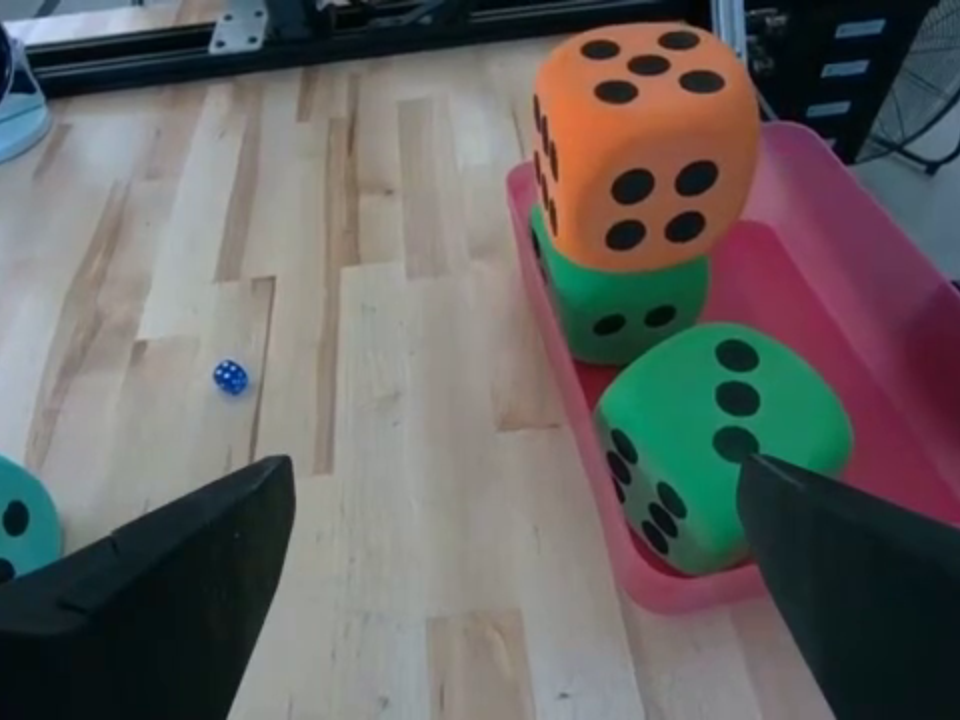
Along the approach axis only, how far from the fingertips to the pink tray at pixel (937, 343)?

The pink tray at pixel (937, 343) is 19.8 centimeters ahead.

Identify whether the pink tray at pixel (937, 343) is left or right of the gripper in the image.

Hmm, right.

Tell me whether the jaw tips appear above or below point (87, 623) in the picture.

In the picture, the jaw tips are above point (87, 623).

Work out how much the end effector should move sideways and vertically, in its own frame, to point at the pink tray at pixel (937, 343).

The alignment correction needed for the pink tray at pixel (937, 343) in gripper coordinates is 21.7 centimeters to the right and 3.9 centimeters down.

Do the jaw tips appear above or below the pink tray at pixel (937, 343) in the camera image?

The jaw tips appear below the pink tray at pixel (937, 343) in the camera image.

